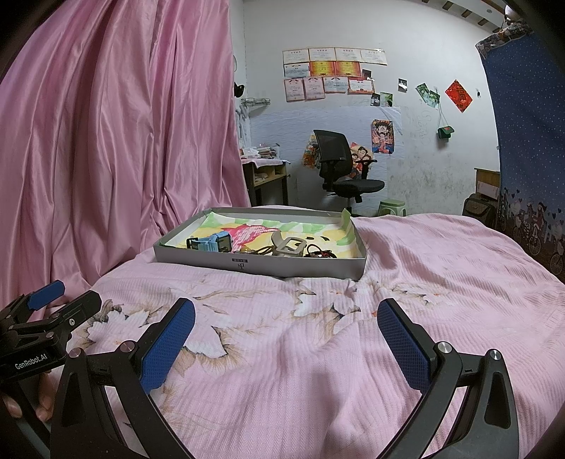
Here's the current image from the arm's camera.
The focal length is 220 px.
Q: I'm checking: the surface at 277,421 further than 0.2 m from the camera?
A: No.
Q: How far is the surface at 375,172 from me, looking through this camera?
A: 2.02 m.
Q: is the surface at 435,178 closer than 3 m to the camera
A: Yes.
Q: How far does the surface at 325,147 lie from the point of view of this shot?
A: 1.76 m.
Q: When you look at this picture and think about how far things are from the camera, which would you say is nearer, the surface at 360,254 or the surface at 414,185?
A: The surface at 360,254.
